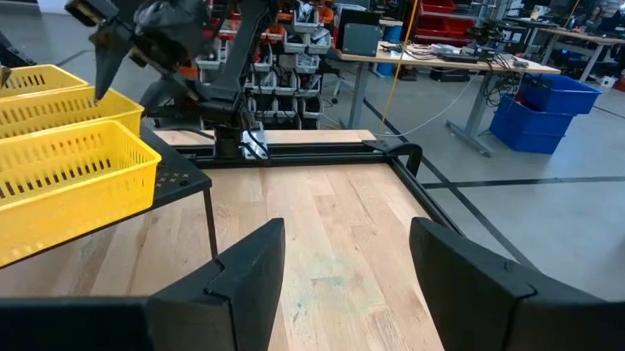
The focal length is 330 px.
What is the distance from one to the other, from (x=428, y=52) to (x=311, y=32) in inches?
39.08

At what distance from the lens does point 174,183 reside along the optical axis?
1.185 ft

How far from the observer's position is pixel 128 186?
0.954 feet

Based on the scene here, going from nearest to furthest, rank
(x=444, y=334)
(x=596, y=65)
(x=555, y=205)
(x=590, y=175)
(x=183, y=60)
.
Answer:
(x=444, y=334) → (x=183, y=60) → (x=555, y=205) → (x=590, y=175) → (x=596, y=65)

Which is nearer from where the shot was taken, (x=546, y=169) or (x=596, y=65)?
(x=546, y=169)

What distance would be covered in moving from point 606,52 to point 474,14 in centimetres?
236.6

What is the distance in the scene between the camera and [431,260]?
89 millimetres

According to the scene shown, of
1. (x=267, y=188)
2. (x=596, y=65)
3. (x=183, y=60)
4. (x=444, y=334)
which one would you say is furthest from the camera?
(x=596, y=65)

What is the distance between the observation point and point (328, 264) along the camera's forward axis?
0.481 metres

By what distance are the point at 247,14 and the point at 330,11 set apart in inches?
68.46

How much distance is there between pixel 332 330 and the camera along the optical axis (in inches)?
15.41

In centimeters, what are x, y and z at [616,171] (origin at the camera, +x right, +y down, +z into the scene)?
(261.8, -3.5, 272.2)

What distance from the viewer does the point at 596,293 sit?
1.560 metres

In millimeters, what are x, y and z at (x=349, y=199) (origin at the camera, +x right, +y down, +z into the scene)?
(72, 47, 626)

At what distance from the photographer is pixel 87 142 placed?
342mm

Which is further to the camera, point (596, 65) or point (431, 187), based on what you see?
point (596, 65)

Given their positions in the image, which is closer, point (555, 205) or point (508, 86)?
point (555, 205)

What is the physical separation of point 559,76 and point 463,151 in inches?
45.33

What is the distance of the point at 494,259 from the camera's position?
0.239ft

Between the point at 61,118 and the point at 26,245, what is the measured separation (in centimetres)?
22.2

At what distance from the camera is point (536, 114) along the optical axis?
272.0cm

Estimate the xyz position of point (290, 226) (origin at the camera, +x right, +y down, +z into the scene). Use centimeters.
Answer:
(-3.7, 8.6, 54.5)

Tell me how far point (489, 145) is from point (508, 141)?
0.222m
